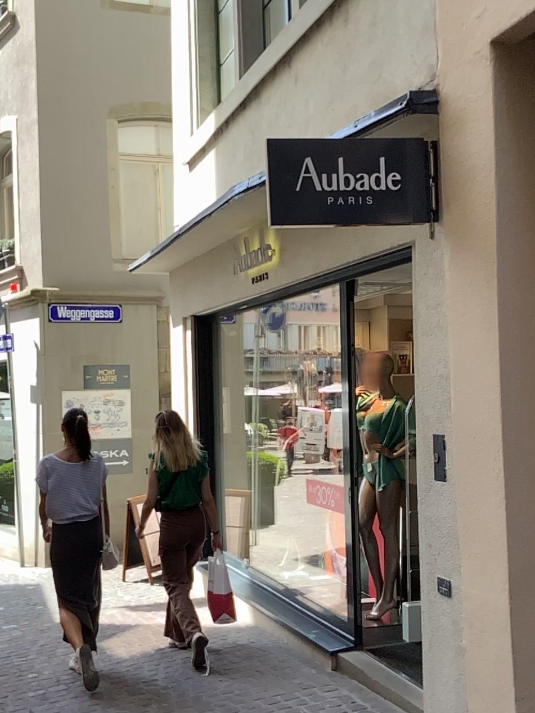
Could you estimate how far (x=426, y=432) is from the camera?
397 cm

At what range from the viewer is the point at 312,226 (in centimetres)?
393

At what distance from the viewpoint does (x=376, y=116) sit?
12.9ft

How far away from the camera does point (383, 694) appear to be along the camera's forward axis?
4.55 m

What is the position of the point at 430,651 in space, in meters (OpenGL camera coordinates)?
(0.74, -1.34, -4.02)

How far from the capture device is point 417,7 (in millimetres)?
4089

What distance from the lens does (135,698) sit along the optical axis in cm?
482

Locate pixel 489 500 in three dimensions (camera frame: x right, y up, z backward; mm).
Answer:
(902, -584, -3638)

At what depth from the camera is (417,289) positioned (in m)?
3.94

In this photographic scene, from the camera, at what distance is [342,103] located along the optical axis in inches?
173

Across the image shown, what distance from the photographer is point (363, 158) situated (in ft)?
12.8
